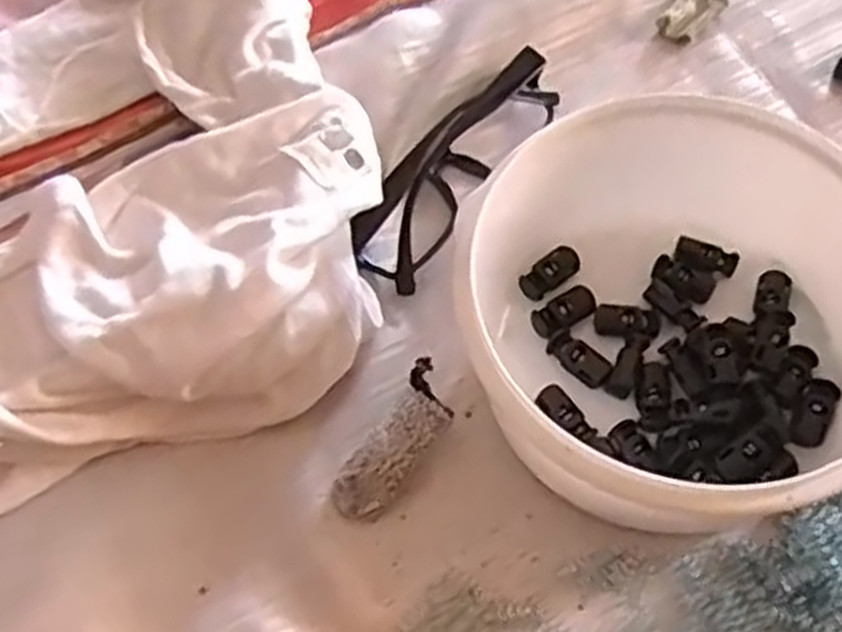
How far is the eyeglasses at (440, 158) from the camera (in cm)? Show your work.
Edges: (543, 55), (367, 272)
Real size: about 12.4 cm
Size in the image = sqrt((543 - 367)^2 + (272 - 55)^2) = 279 px
Focal length: about 920 px
Depth = focal length * real size / size in the image = 920 * 12.4 / 279 = 40.9 cm
